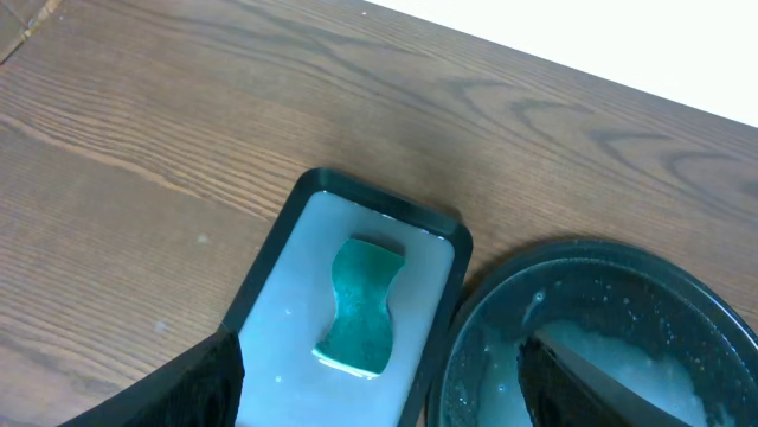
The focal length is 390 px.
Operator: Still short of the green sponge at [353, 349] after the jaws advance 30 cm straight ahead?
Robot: nope
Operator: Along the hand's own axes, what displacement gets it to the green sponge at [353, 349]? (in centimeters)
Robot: You'd move 2.5 cm to the left, 18.7 cm down and 18.4 cm forward.
